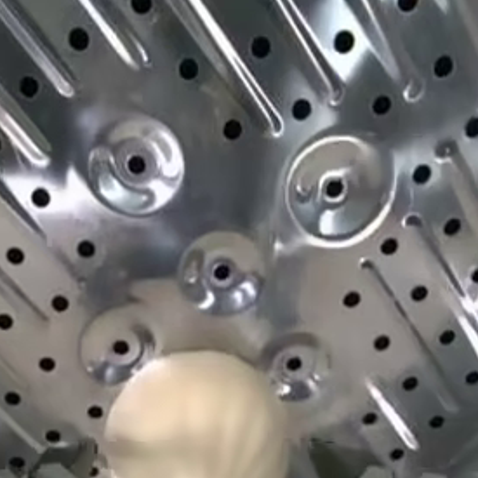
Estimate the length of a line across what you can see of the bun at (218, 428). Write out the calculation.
Physical size ≈ 7.9 cm
Edge pixels: (105, 428), (291, 428)
Size in pixels = 291 - 105 = 186 px
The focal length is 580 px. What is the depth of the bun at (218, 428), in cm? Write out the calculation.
Depth = focal length · physical size / size in pixels = 580 · 7.9 / 186 = 24.6 cm
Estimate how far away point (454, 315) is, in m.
0.230
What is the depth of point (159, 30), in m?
0.187
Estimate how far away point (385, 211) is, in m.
0.213
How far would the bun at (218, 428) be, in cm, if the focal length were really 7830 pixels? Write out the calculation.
Depth = focal length · physical size / size in pixels = 7830 · 7.9 / 186 = 332.6 cm
